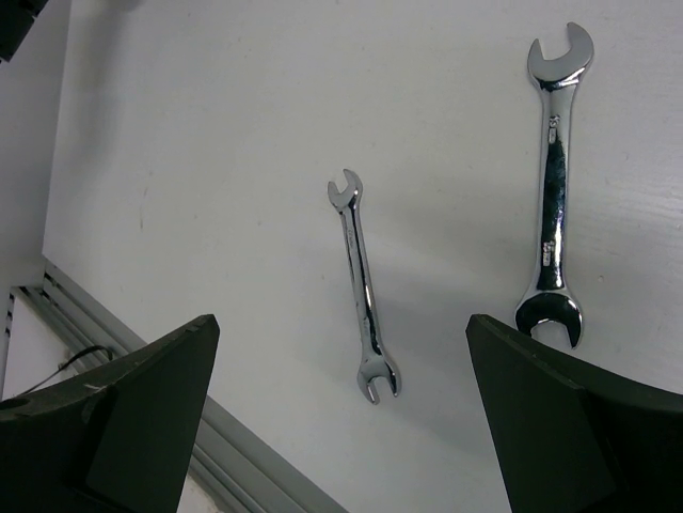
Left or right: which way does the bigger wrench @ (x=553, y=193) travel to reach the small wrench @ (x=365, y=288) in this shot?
left
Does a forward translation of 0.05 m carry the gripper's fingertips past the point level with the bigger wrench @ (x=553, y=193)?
Nope
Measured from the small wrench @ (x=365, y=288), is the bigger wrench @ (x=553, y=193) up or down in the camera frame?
up
